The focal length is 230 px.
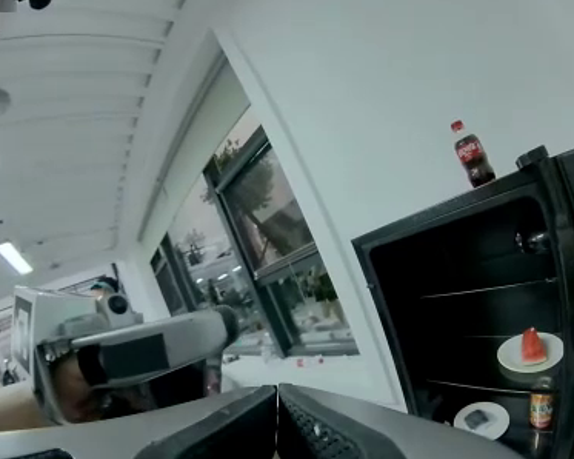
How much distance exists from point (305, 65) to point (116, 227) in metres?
3.69

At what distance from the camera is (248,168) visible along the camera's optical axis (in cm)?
162.7

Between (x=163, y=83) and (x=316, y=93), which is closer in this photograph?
(x=316, y=93)

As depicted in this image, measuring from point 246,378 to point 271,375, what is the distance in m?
0.27

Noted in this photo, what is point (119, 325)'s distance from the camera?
14.4 cm

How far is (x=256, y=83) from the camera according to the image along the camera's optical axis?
3.499ft

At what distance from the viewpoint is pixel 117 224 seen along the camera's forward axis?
3197 mm

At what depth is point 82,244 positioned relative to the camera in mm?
2976

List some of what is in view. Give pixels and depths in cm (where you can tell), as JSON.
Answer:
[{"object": "small bottle", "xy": [539, 405]}, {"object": "cola bottle", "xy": [473, 154], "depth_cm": 44.1}]

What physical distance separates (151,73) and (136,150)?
837mm

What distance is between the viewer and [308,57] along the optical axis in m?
0.88

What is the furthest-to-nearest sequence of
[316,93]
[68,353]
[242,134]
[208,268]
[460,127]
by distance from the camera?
[208,268] → [242,134] → [316,93] → [460,127] → [68,353]

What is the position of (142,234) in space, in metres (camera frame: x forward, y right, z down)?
(3.229, -2.202, 0.018)

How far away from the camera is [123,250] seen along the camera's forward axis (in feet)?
11.68

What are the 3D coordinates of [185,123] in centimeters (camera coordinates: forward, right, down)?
(187.8, -85.1, -92.8)

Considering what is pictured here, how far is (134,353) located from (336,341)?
155.4 centimetres

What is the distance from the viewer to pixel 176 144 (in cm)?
203.7

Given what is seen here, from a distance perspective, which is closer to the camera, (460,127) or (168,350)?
(168,350)
